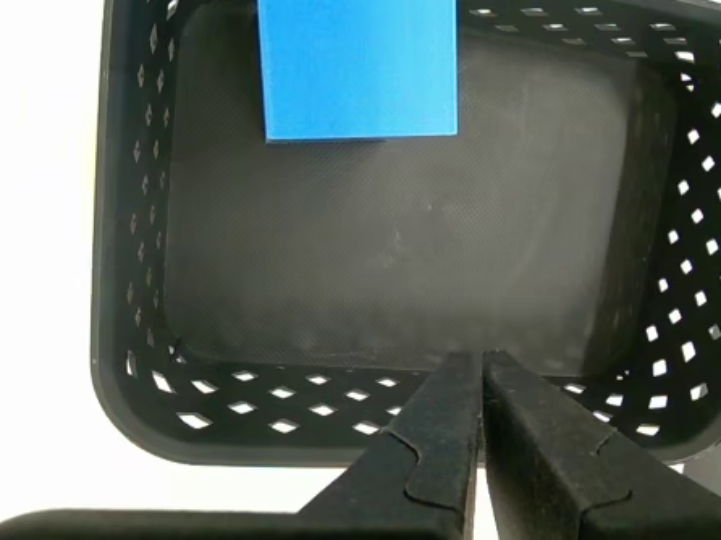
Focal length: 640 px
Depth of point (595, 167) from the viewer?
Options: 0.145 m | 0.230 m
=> 0.230 m
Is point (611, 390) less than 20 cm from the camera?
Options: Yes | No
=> No
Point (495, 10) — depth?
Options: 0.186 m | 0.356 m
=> 0.186 m
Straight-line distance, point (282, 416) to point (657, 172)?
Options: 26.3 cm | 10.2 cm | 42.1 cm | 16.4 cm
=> 16.4 cm
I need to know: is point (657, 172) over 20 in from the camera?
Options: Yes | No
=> No
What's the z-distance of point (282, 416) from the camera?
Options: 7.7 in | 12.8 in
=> 7.7 in
